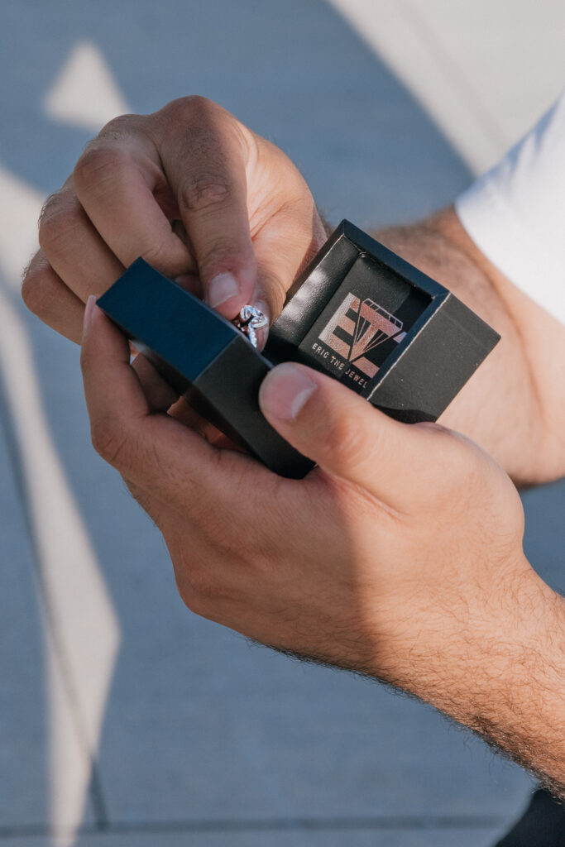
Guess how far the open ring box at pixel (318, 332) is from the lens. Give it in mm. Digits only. 366
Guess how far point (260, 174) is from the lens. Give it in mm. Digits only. 409
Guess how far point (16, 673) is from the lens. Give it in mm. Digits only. 544
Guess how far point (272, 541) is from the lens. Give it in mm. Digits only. 335
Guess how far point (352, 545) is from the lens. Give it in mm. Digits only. 335
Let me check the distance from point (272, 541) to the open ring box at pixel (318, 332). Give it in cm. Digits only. 7.0
